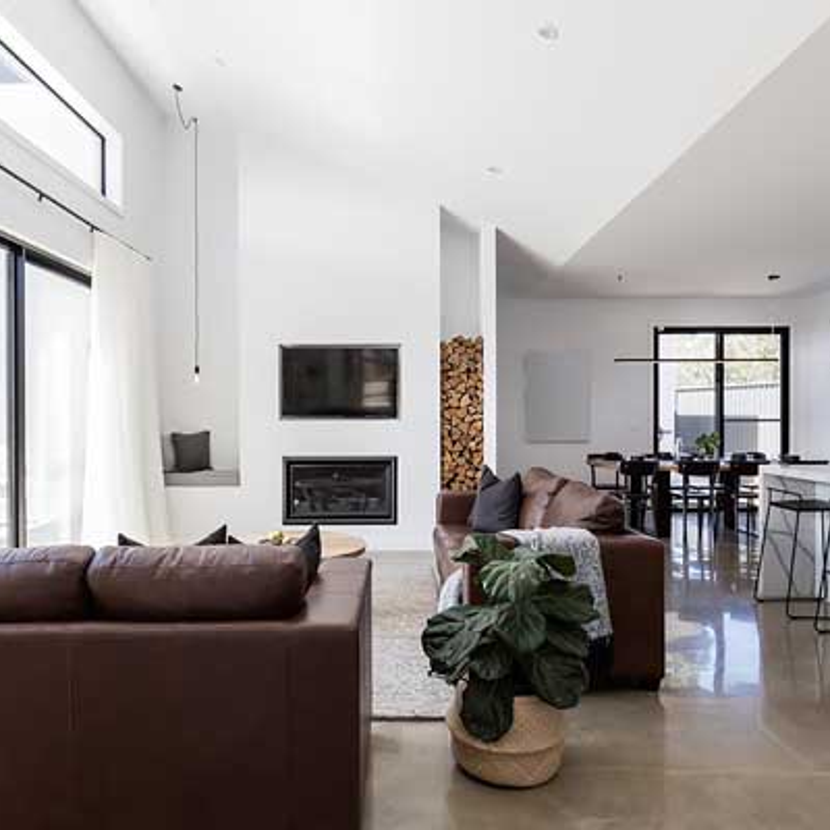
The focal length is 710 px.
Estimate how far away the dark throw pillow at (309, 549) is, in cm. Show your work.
Edges: (308, 527), (313, 582)
Physical span ≈ 19.3 cm
Apparent span = √((313 - 308)² + (582 - 527)²) = 55 px
Distance from the camera = focal length × physical span / apparent span = 710 × 19.3 / 55 = 249.1 cm
